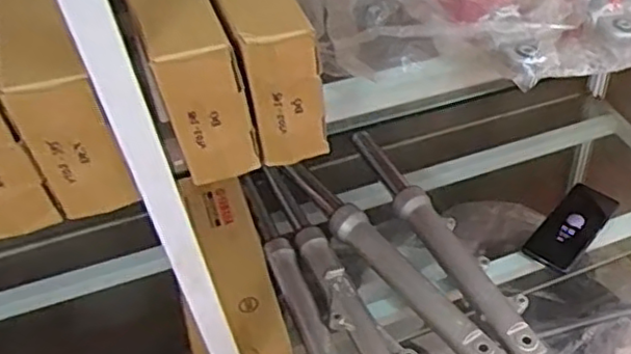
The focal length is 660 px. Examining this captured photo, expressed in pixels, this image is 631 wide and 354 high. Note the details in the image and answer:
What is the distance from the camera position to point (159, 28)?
496 millimetres

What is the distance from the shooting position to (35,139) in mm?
483

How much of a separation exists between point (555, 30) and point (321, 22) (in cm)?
21.8

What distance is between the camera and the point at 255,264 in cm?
84.9

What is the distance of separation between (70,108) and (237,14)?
0.126 meters

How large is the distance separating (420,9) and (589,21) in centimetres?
16.3

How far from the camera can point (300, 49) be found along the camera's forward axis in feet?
1.600

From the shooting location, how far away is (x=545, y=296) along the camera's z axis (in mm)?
1034

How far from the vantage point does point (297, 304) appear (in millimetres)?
840

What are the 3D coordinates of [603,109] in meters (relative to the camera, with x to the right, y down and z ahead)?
(0.515, -0.124, 1.120)

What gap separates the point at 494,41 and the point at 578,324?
0.577 metres

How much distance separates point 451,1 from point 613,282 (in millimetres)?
689

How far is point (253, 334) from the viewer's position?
2.486 feet

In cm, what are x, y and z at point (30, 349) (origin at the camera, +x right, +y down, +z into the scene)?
(-44.3, 28.4, 116.8)

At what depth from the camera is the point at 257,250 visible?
2.847 ft

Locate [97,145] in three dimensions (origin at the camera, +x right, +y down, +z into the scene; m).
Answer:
(-0.142, -0.019, 0.498)

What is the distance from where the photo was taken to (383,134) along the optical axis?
1.117 m
